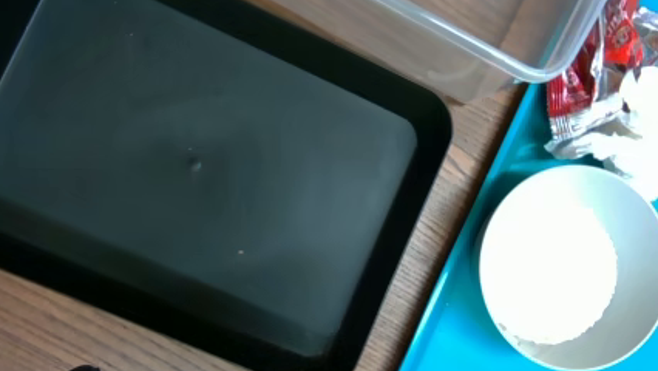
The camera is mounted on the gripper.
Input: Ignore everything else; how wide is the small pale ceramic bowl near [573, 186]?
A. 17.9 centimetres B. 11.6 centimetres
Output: B.
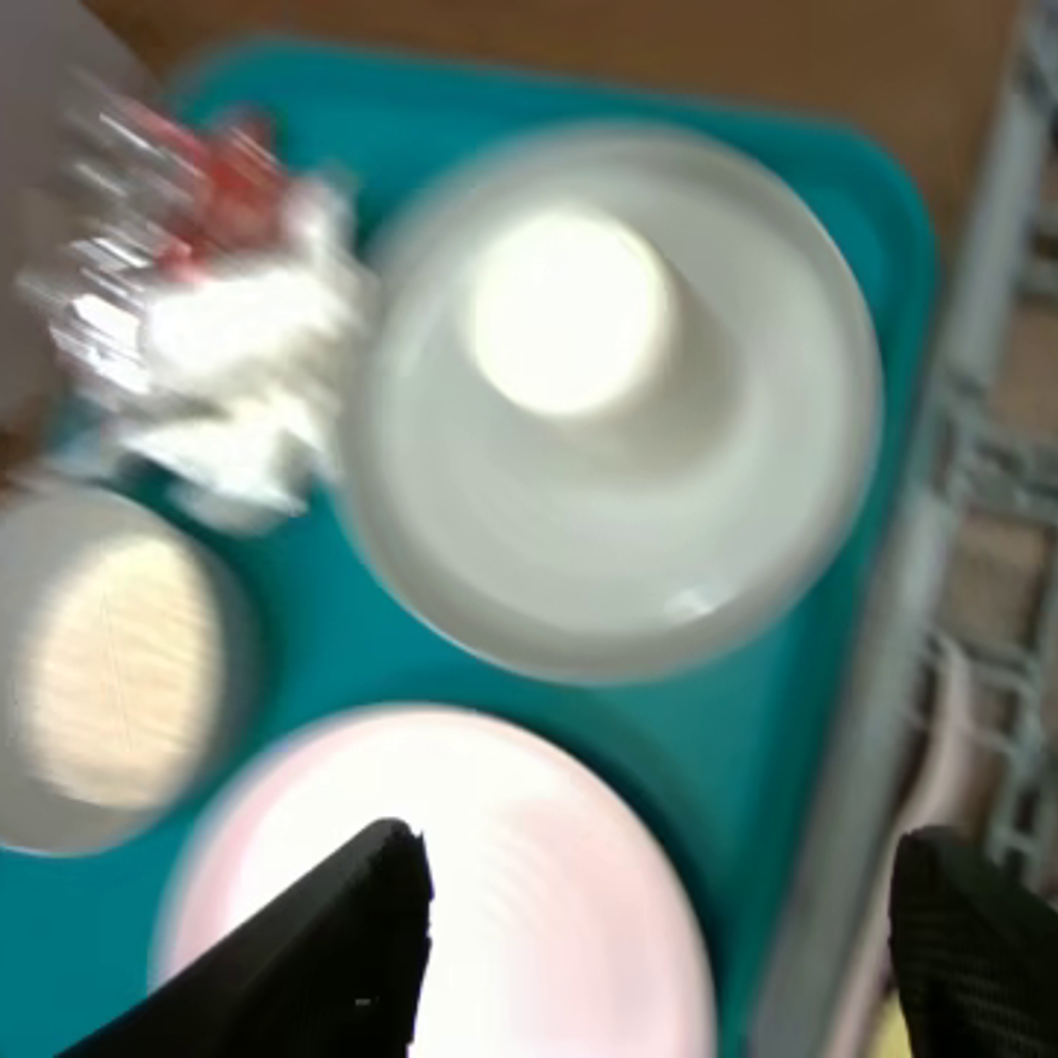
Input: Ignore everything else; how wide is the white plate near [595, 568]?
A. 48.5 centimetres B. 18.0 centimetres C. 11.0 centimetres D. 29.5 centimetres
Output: B.
